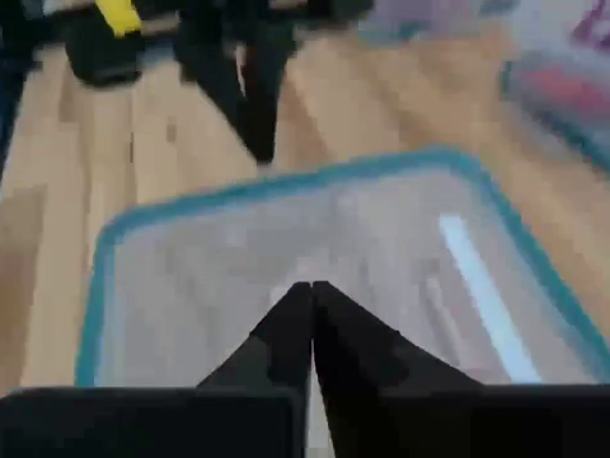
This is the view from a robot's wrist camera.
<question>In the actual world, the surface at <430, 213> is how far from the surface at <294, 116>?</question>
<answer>Approximately 7in.</answer>
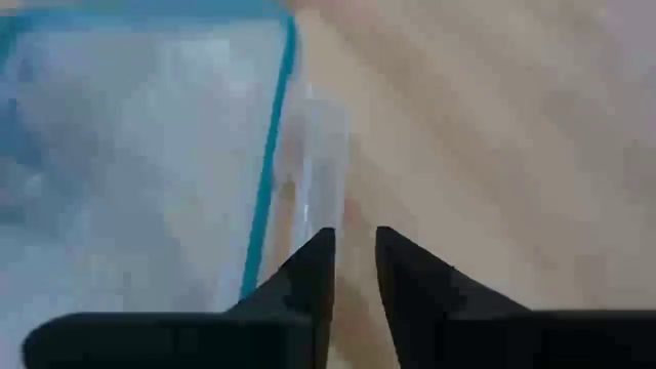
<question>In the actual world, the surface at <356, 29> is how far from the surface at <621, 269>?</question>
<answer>Approximately 9in.</answer>
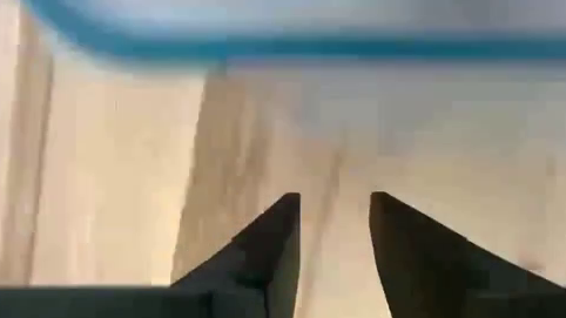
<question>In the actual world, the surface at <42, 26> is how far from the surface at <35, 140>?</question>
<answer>Approximately 2in.</answer>
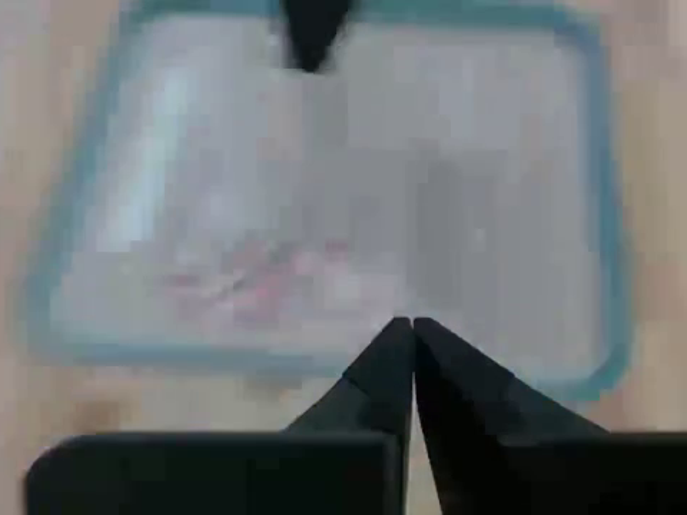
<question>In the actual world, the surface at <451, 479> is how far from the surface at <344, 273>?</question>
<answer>Approximately 8in.</answer>
